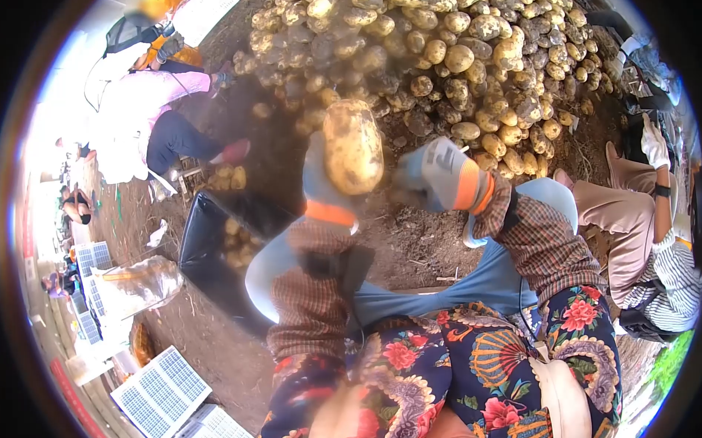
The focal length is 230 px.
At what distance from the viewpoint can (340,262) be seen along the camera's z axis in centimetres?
32.7

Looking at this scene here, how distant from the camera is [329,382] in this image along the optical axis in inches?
8.94

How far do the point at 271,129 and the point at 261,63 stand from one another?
305mm

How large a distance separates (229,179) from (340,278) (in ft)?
2.51

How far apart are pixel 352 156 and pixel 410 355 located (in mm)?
270

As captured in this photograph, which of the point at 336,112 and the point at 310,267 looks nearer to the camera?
the point at 336,112

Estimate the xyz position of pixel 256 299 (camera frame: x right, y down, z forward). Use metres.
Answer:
(-0.181, 0.151, 0.385)

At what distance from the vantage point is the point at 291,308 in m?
0.30

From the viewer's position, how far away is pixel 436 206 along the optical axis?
0.910ft

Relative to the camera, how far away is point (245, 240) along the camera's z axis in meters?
0.82

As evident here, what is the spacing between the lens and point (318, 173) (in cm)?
29.7

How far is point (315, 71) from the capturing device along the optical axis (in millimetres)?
656

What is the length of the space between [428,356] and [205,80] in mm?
1139

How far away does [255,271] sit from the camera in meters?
0.38

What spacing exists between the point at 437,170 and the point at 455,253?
571mm

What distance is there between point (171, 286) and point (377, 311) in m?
1.26

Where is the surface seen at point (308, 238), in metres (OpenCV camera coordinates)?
(-0.059, 0.028, 0.312)

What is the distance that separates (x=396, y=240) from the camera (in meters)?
0.77

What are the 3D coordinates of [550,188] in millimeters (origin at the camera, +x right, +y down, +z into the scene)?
(334, -55, 270)
